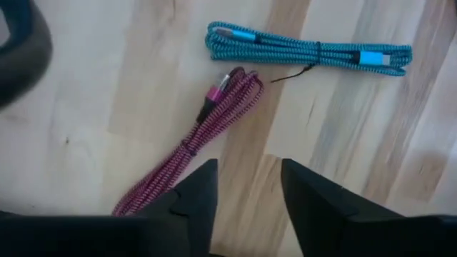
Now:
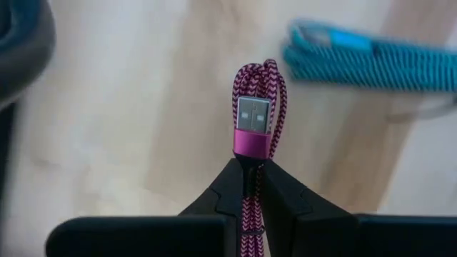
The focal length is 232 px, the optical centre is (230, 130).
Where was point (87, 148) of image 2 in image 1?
[60, 100]
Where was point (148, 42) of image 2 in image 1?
[110, 18]
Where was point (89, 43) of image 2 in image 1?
[58, 15]
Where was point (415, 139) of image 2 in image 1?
[287, 88]
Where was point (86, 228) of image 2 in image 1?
on the gripper
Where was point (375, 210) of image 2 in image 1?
[267, 132]
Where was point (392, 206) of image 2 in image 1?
[276, 129]
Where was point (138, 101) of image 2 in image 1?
[104, 63]
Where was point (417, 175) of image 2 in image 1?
[288, 109]
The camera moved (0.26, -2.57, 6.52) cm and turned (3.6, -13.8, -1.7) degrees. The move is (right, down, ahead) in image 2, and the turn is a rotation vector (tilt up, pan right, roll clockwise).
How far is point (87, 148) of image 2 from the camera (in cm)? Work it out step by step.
In image 1: (60, 100)
Lens distortion: small
Corrected for the turn = (60, 100) rotated by (-3.6, 13.8, 1.7) degrees = (136, 114)
Parallax in x = 136 - 87 = 49 px
Pixels from centre = 136 - 230 = -94 px
Depth = (focal length * move right - pixels from centre * move ahead) / parallax = (232 * 0.26 - (-94) * 6.52) / 49 = (60.32 - (-612.88)) / 49 = 673.2 / 49 = 13.7 cm
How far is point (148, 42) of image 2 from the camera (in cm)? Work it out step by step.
In image 1: (110, 18)
Lens distortion: small
Corrected for the turn = (110, 18) rotated by (-3.6, 13.8, 1.7) degrees = (179, 42)
Parallax in x = 179 - 148 = 31 px
Pixels from centre = 179 - 230 = -51 px
Depth = (focal length * move right - pixels from centre * move ahead) / parallax = (232 * 0.26 - (-51) * 6.52) / 31 = (60.32 - (-332.52)) / 31 = 392.84 / 31 = 12.7 cm
